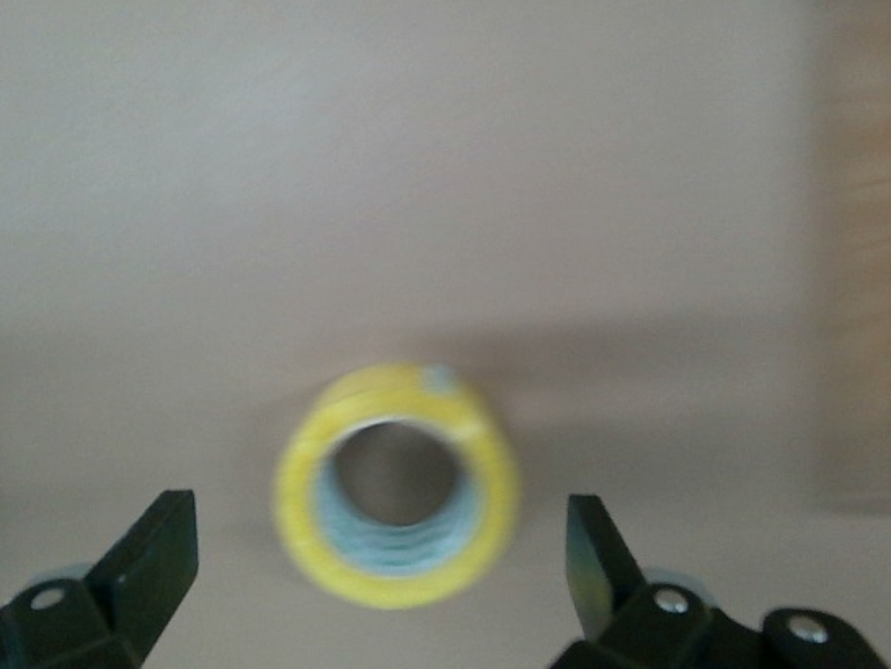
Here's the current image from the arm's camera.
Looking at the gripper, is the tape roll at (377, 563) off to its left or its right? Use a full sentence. Relative to the gripper, the tape roll at (377, 563) is on the left.
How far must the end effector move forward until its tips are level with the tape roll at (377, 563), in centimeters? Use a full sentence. The approach-axis offset between the TCP and the tape roll at (377, 563) is 12.6 centimeters.
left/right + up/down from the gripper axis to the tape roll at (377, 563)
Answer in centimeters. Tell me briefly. Move 1.3 centimeters to the left and 9.1 centimeters down.
